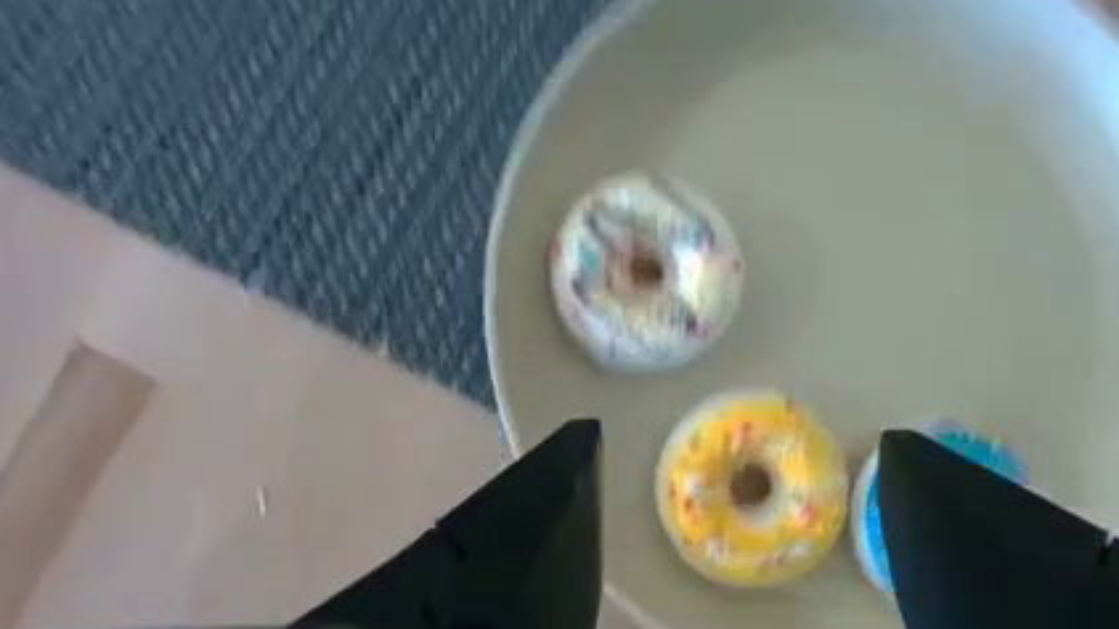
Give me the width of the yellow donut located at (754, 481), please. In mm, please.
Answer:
49mm
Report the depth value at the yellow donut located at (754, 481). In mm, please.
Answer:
221mm
